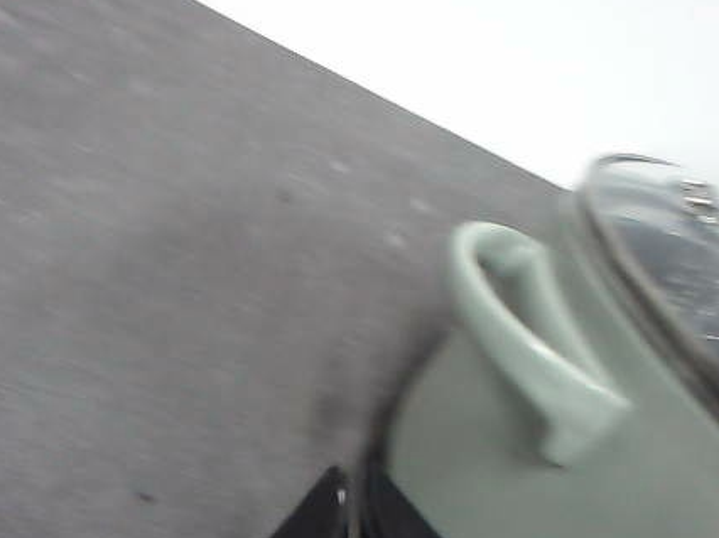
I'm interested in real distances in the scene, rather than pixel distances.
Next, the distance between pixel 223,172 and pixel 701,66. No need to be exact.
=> 482 mm.
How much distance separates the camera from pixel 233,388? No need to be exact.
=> 314 mm.
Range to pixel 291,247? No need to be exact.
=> 428 mm.
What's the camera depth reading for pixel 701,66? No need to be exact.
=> 710 mm.
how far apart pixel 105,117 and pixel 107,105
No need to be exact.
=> 17 mm.
